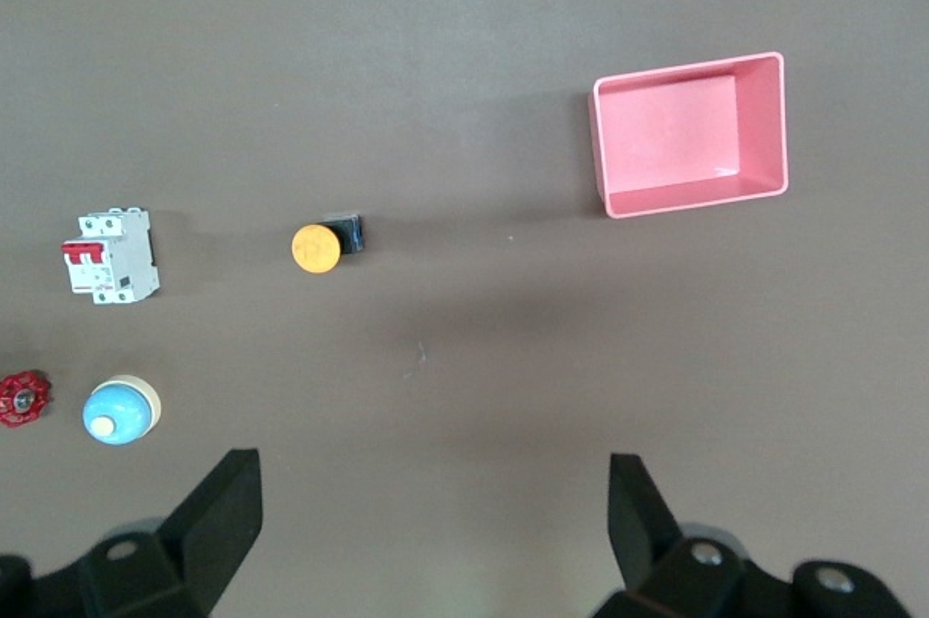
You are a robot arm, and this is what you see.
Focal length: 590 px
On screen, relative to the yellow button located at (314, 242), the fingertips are lower.
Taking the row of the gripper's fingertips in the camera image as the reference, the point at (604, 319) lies above it.
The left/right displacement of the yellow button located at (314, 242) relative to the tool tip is 11.6 cm to the left.
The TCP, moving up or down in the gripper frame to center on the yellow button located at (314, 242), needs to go 3.3 cm up.
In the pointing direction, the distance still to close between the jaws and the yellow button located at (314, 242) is 30.7 cm.
